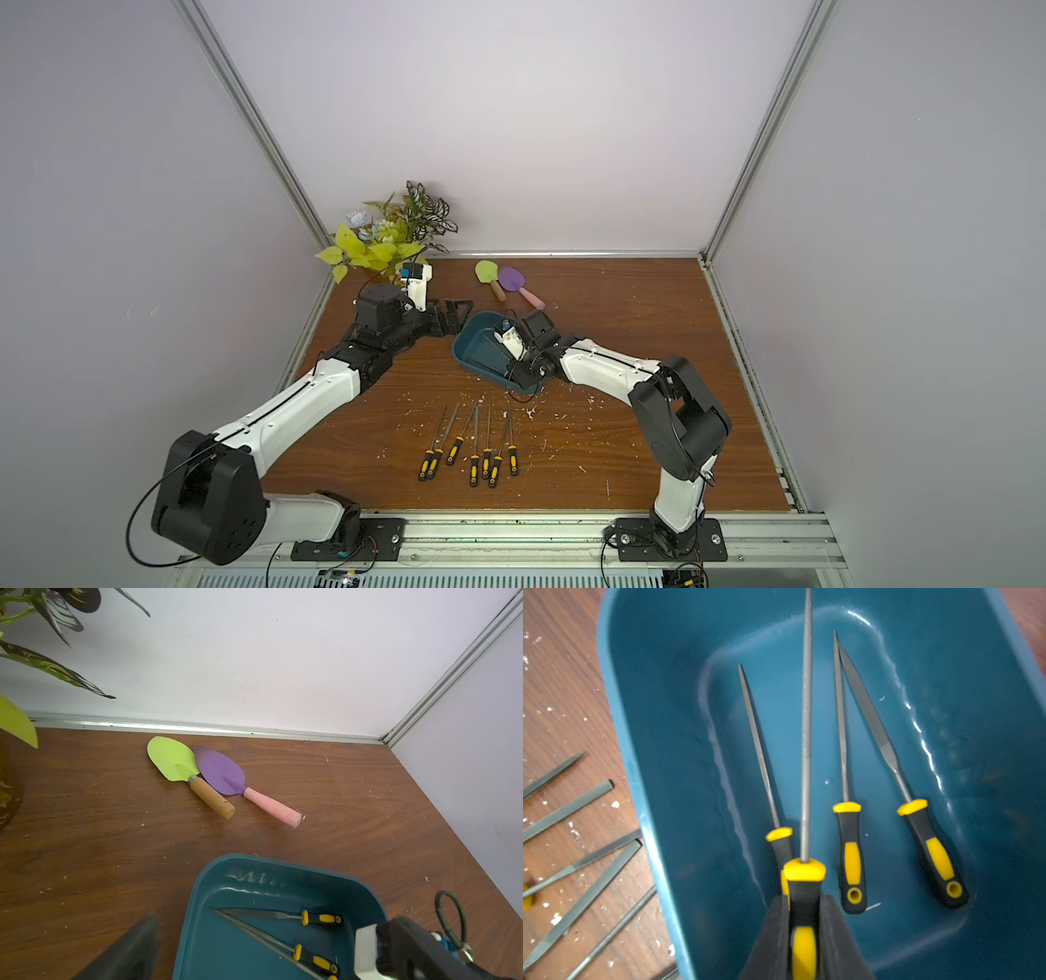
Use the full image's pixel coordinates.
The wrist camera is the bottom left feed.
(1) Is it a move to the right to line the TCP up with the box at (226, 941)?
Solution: nope
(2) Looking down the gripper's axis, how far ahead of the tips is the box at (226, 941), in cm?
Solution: Around 10.7 cm forward.
